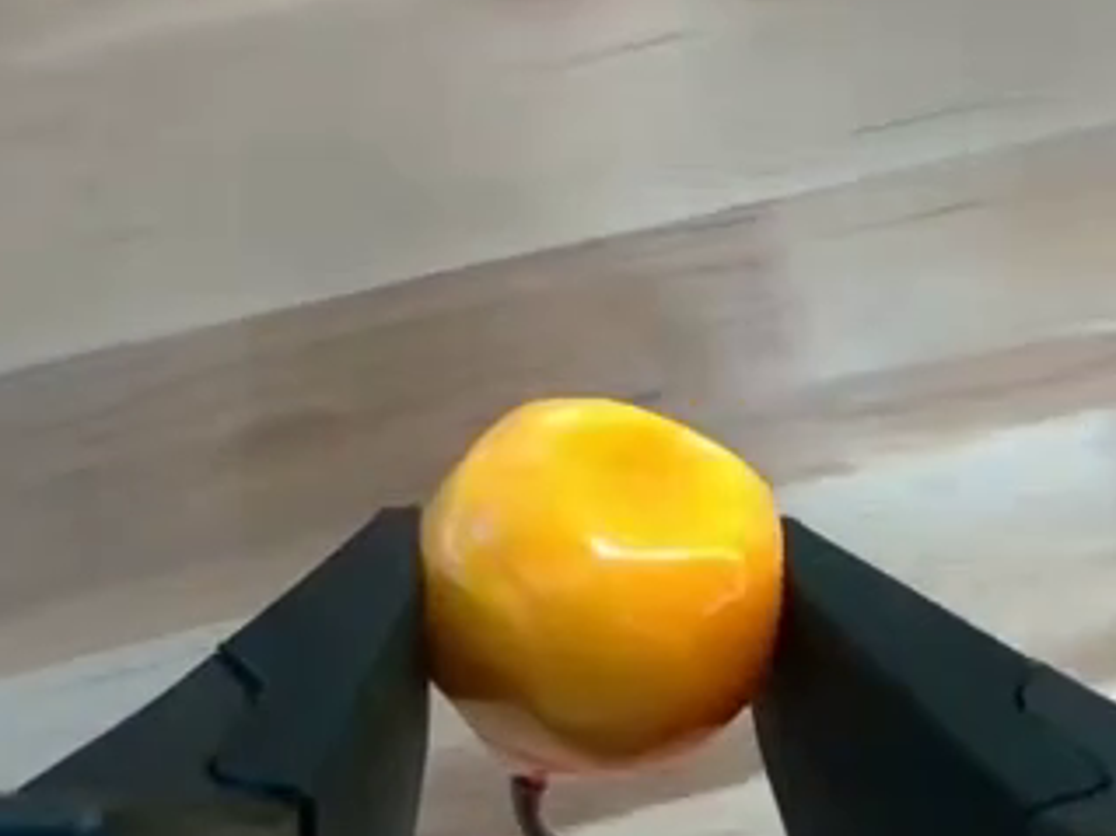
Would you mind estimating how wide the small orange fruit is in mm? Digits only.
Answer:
30
